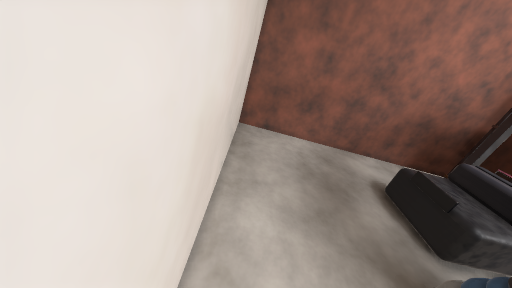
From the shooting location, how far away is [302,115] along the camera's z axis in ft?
5.066

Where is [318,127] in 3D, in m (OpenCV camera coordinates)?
(0.544, -0.144, 1.587)

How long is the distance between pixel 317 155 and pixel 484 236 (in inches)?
34.48

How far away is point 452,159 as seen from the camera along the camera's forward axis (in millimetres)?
1667

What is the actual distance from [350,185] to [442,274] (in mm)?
530

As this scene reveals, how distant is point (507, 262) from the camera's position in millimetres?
780

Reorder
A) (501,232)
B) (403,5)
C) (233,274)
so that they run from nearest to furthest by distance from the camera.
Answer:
(233,274)
(501,232)
(403,5)

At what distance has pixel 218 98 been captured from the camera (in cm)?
38.0

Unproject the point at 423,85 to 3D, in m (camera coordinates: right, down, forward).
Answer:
(1.274, -0.445, 1.387)

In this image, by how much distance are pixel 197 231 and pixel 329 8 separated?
1487 mm

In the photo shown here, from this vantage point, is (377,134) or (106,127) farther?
(377,134)

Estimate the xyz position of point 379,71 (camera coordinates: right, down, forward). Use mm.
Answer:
(919, -540, 1357)

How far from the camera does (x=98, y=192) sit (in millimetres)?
101

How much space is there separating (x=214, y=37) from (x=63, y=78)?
8.26 inches

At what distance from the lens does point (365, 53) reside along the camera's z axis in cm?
130.7

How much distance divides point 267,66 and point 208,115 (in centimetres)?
119.3

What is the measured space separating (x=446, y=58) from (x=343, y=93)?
70.9 cm

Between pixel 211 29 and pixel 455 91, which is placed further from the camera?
pixel 455 91

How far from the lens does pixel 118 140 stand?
0.349 ft

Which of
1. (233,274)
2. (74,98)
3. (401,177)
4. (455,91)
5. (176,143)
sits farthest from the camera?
(455,91)

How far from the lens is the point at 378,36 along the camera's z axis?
125.6cm

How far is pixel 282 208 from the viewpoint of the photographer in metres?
0.851

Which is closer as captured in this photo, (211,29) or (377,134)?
(211,29)
